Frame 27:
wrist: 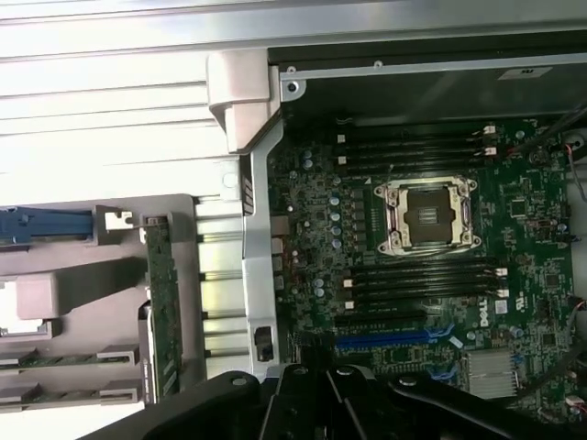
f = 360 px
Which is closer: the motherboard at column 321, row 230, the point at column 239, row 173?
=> The point at column 239, row 173
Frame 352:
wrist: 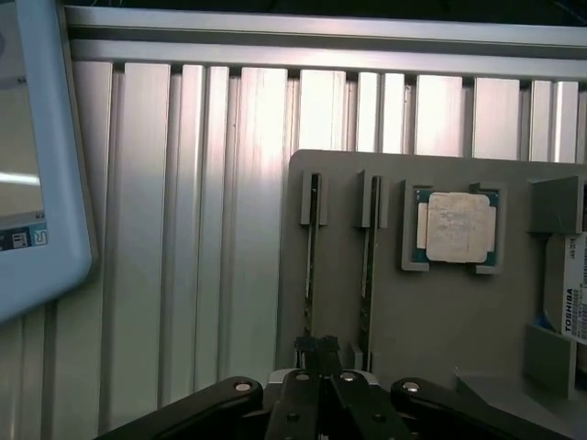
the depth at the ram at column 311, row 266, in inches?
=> Around 9.0 inches
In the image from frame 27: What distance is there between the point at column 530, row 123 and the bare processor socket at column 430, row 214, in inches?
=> Around 5.4 inches
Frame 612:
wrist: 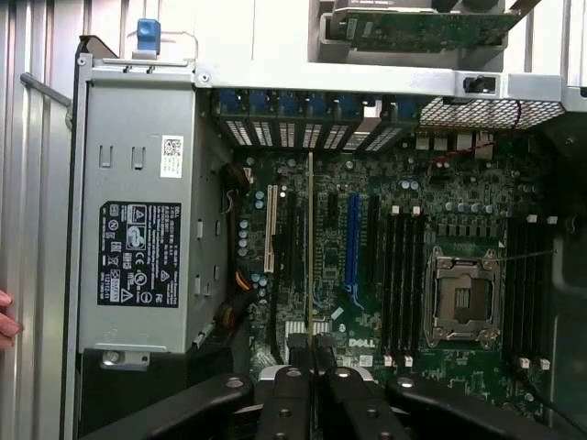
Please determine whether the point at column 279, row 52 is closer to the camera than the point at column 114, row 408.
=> No
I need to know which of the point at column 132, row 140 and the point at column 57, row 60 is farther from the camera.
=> The point at column 57, row 60
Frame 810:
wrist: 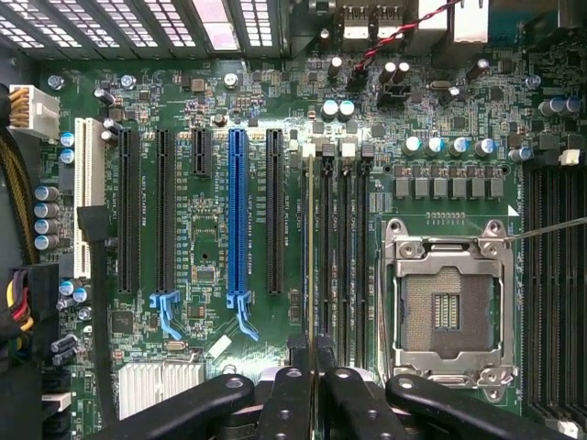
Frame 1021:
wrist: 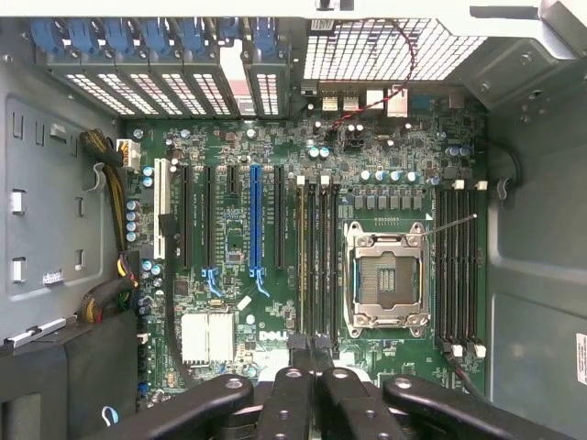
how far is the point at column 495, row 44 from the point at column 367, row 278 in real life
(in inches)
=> Around 7.7 inches
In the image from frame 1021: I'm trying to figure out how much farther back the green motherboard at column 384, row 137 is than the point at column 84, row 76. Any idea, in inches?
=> Around 3.6 inches
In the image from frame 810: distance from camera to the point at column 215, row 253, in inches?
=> Around 8.0 inches
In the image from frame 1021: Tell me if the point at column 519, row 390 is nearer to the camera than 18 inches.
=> Yes
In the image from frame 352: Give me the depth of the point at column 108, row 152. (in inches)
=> Around 9.6 inches
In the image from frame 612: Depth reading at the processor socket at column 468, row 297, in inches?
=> Around 14.4 inches
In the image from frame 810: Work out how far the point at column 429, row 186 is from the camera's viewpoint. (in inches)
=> Around 7.9 inches
